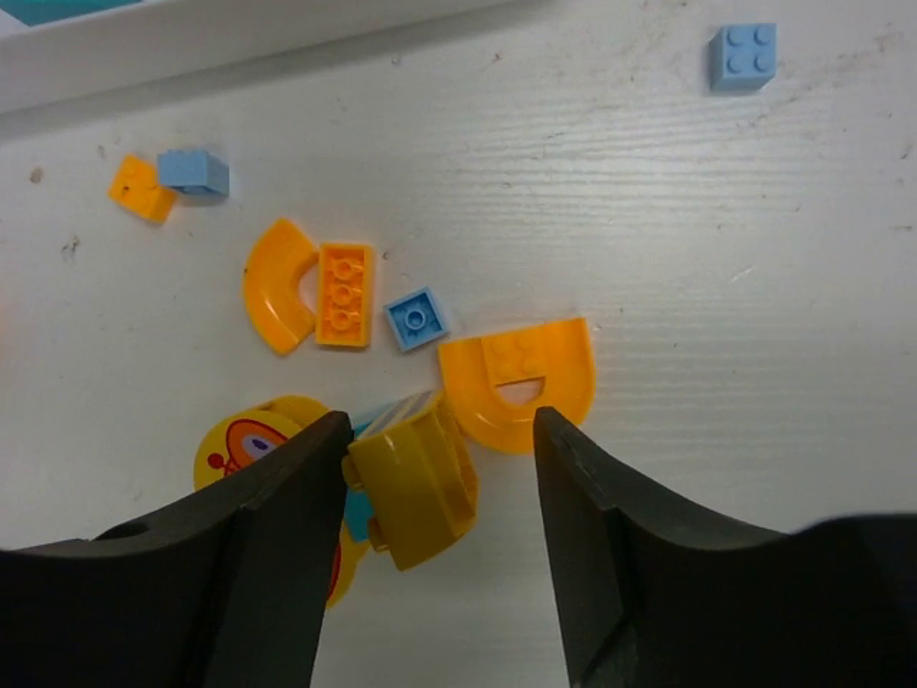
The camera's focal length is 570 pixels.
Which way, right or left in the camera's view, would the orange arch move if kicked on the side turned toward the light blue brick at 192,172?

right

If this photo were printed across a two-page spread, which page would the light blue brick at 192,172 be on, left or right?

left

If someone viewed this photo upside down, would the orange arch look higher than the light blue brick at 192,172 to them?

yes

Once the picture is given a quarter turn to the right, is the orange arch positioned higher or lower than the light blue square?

higher

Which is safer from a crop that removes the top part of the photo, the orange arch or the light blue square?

the orange arch

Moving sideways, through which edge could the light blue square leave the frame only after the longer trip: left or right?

left

